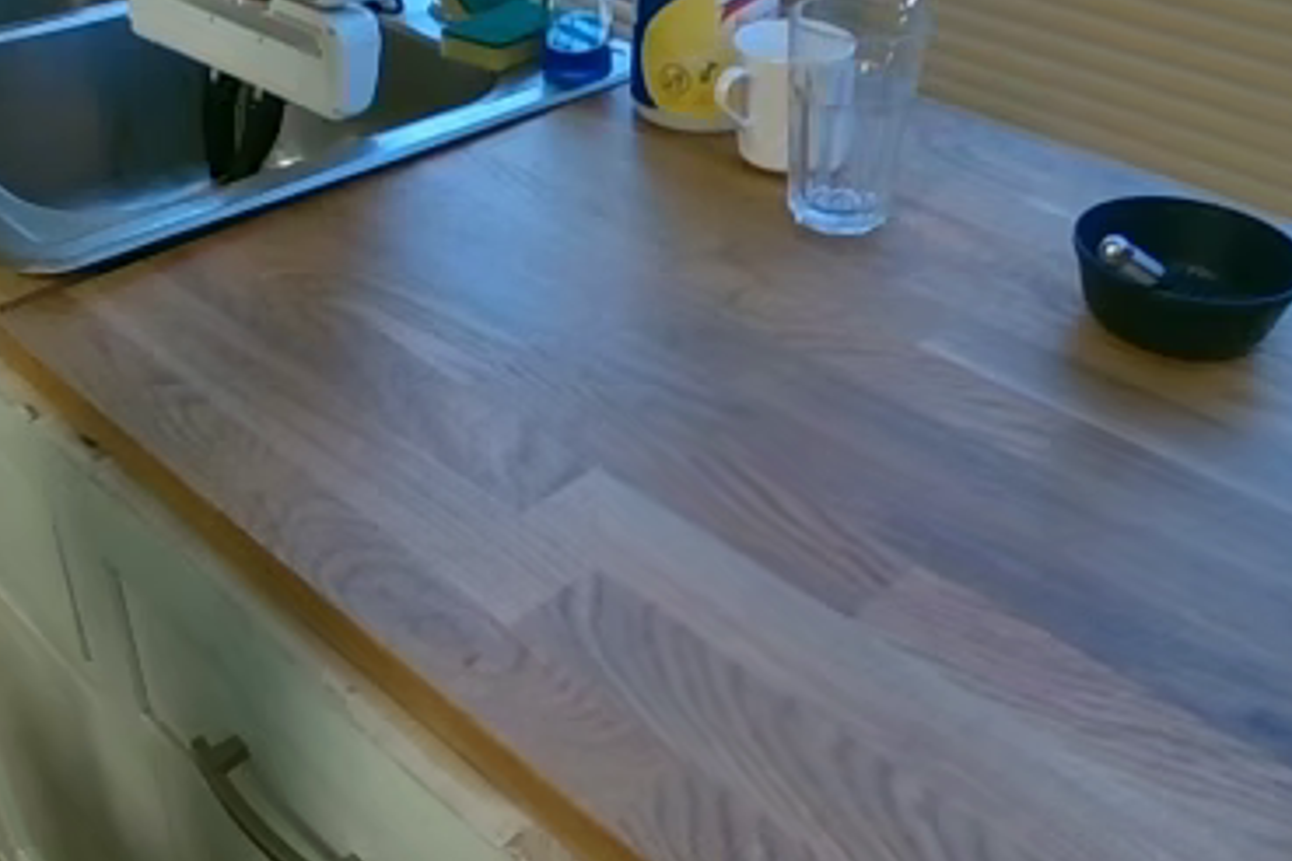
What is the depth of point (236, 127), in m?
1.004
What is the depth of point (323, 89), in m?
0.946
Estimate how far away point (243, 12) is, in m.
0.962
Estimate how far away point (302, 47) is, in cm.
94.7
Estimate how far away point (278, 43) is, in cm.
95.3
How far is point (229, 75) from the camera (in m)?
0.992
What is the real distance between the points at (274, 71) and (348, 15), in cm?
7.3
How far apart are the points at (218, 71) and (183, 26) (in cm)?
4.0
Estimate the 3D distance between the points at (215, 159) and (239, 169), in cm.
2.4
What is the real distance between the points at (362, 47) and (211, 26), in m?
0.121
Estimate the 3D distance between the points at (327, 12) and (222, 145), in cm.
15.6
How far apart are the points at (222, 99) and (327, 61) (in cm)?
11.2
